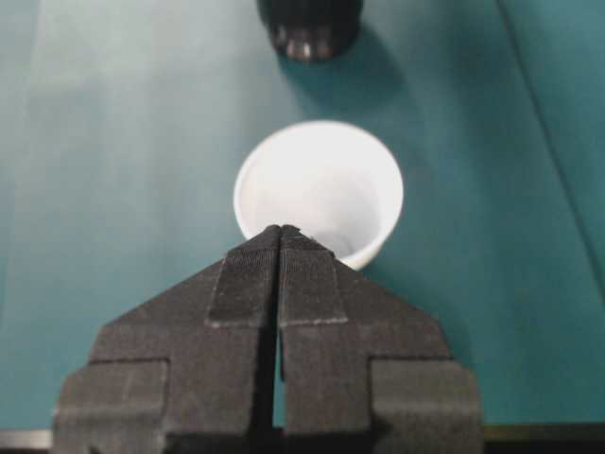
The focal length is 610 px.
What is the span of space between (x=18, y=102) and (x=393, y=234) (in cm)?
25.6

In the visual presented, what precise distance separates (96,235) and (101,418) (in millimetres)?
291

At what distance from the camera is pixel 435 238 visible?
0.34 m

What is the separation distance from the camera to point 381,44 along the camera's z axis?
39.9 cm

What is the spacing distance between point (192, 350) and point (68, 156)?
1.062ft

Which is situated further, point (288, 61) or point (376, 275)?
point (288, 61)

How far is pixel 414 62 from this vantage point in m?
0.39

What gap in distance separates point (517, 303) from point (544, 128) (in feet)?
0.38

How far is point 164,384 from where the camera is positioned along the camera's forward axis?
0.08 metres

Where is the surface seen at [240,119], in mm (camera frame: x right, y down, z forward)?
(-36, -72, 381)

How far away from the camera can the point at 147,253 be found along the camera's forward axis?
1.138 feet

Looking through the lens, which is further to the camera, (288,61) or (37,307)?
(288,61)

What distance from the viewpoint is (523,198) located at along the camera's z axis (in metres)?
0.35

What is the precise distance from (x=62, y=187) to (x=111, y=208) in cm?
3.5

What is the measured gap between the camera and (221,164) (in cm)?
36.8

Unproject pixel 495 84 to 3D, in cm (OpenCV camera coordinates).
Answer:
(12.3, -9.4, 38.2)

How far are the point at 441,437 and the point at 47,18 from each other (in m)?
0.43

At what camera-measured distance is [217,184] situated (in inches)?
14.25

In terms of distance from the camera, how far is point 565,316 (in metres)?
0.32

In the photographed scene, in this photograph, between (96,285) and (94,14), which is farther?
(94,14)

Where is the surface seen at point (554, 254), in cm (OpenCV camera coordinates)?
(13.9, 1.0, 33.3)
